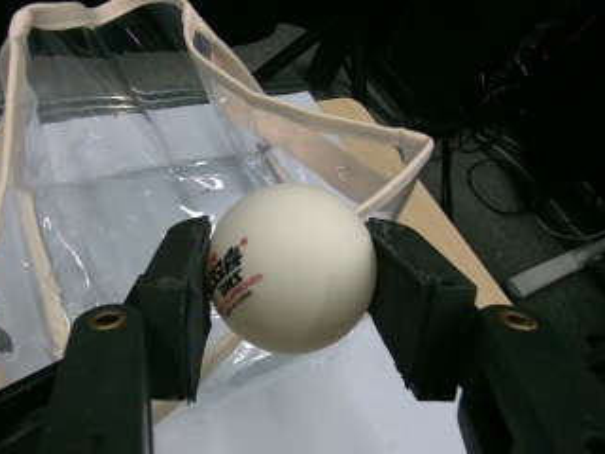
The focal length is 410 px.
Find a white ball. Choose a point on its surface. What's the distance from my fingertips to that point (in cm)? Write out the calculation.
Where the fingertips would meet: pixel (287, 250), depth ≈ 11.2 cm
White ball: pixel (290, 267), depth ≈ 8.3 cm
Forward = object depth − fingertip depth = 8.3 − 11.2 = -2.9 cm
Right of the fingertips ≈ -0.2 cm
Down from the fingertips ≈ 0.2 cm
Straight-line distance = √(forward² + right² + down²) = √((-2.9)² + (-0.2)² + 0.2²) = 2.9 cm
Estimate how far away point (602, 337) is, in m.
1.210
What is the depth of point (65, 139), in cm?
38.0
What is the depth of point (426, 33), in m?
1.384
